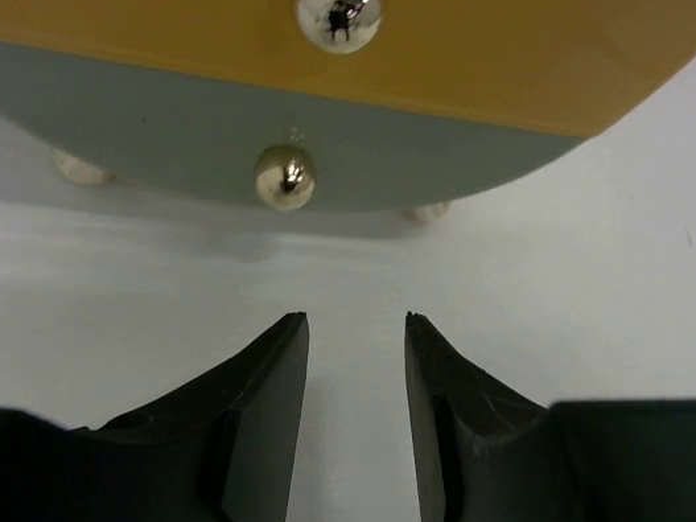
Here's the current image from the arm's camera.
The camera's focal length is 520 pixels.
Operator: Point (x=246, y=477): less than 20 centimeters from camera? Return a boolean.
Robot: true
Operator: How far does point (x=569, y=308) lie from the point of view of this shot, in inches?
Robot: ~10.7 inches
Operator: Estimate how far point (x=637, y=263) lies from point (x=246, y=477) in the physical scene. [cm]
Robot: ~28.5 centimeters
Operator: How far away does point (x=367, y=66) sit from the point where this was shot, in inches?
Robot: ~6.1 inches
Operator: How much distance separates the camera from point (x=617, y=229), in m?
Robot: ~0.305 meters
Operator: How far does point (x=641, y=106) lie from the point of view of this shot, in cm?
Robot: ~36.4 centimeters
